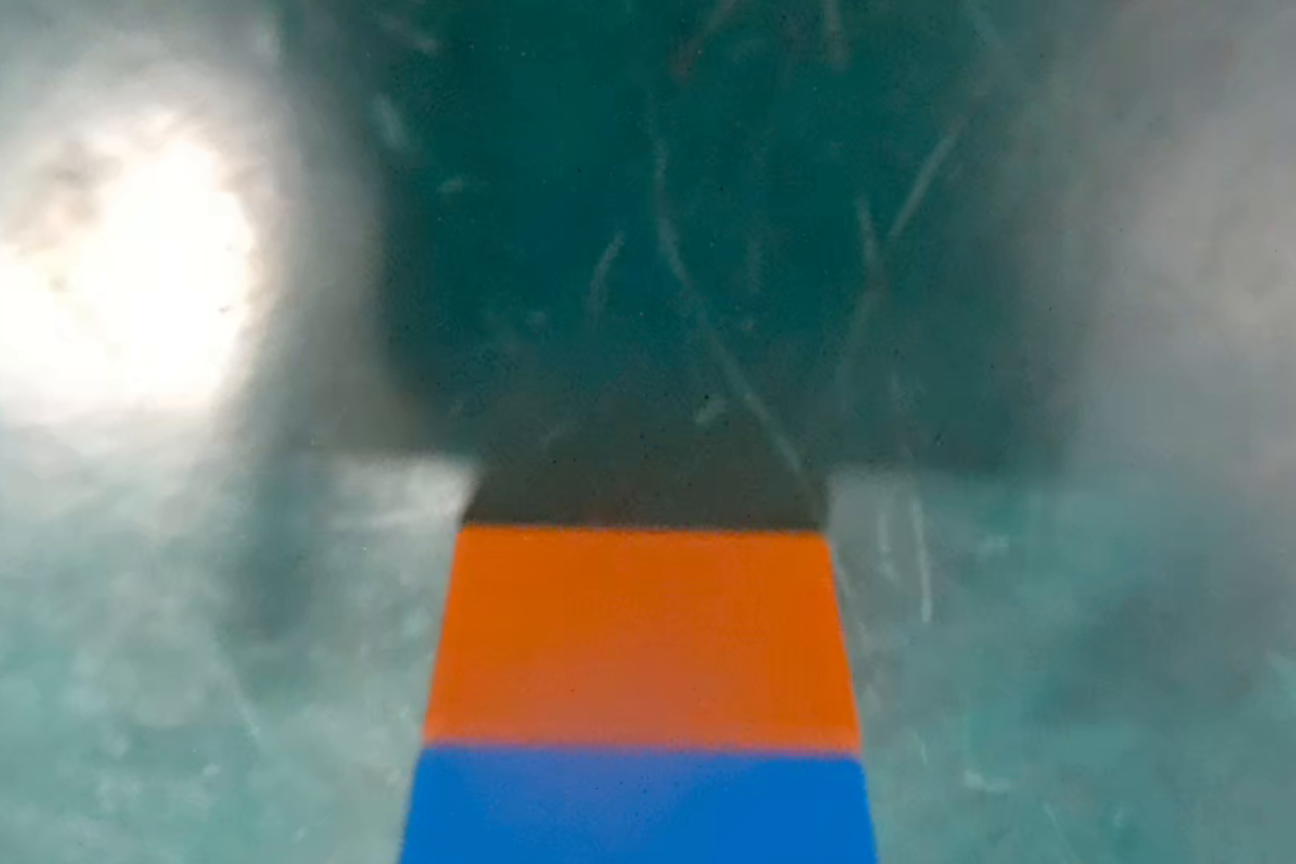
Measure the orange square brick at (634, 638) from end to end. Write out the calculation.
Actual size ~ 3.0 cm
Endpoints: (443, 634), (843, 644)
Size in the image = sqrt((843 - 443)**2 + (644 - 634)**2) = 400 px
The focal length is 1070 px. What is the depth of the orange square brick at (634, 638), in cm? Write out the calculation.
Depth = focal length * actual size / size in the image = 1070 * 3.0 / 400 = 8.0 cm
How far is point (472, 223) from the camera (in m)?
0.07
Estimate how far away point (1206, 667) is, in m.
0.10
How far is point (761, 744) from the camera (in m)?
0.07
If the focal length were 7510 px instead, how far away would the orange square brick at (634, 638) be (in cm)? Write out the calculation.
Depth = focal length * actual size / size in the image = 7510 * 3.0 / 400 = 56.3 cm
